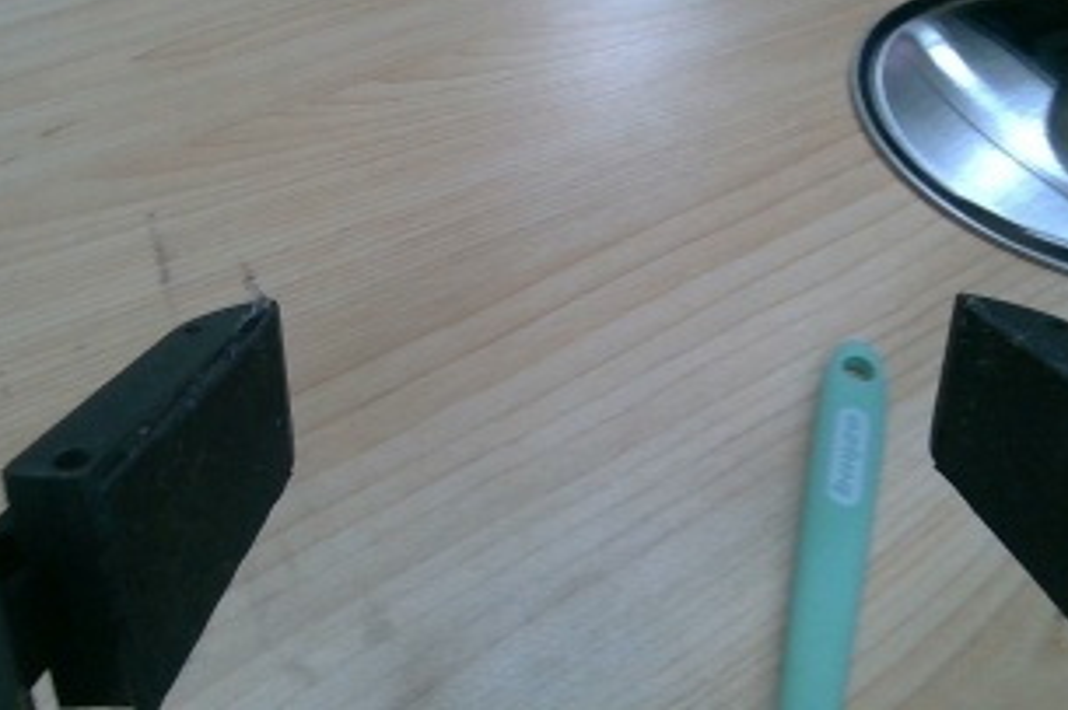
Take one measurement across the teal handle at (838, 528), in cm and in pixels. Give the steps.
True span: about 1.3 cm
Edge pixels: (803, 523), (869, 533)
Span in pixels = sqrt((869 - 803)^2 + (533 - 523)^2) = 67 px
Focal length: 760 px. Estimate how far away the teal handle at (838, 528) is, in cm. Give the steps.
Depth = focal length * true span / span in pixels = 760 * 1.3 / 67 = 14.7 cm
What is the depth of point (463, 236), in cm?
21.6
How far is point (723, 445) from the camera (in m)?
0.176
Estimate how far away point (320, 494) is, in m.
0.170
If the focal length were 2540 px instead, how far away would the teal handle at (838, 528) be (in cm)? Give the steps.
Depth = focal length * true span / span in pixels = 2540 * 1.3 / 67 = 49.3 cm
